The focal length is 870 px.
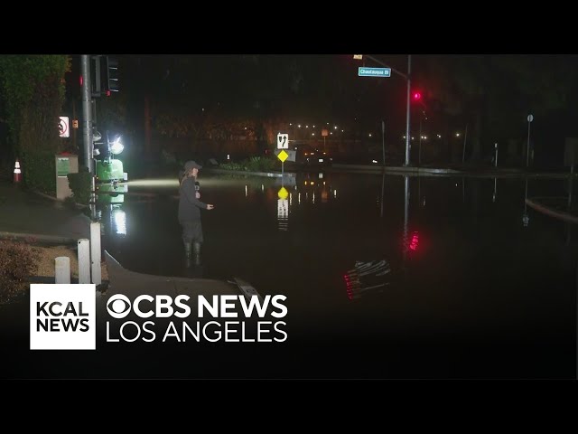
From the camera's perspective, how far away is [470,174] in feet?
148

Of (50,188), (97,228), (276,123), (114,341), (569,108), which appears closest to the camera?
(114,341)

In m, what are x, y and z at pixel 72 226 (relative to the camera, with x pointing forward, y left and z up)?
(17.27, 4.32, -0.19)

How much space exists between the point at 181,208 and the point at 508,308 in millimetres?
5103

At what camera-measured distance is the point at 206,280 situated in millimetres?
11344

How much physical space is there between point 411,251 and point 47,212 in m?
9.07

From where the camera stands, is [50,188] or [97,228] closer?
[97,228]

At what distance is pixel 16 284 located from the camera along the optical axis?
35.9 ft

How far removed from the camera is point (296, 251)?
14.8 meters

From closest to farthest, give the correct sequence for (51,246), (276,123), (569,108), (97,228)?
1. (97,228)
2. (51,246)
3. (569,108)
4. (276,123)

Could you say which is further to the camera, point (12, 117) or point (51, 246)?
point (12, 117)

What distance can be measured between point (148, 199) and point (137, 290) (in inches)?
619

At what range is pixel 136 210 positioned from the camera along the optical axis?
74.7 ft

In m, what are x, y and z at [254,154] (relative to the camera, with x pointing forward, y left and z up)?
(66.12, 2.66, 4.80)

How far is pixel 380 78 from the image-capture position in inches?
2613

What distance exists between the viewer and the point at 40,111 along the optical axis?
25.8 m

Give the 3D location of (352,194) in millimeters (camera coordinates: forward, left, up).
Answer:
(28938, -2129, 740)

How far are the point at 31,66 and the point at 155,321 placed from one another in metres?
17.6

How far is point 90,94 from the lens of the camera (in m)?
15.1

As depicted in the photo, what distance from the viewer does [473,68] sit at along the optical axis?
5188cm

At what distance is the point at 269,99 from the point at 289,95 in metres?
1.95

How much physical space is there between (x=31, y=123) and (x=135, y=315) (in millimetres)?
17695

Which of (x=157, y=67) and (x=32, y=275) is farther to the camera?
(x=157, y=67)
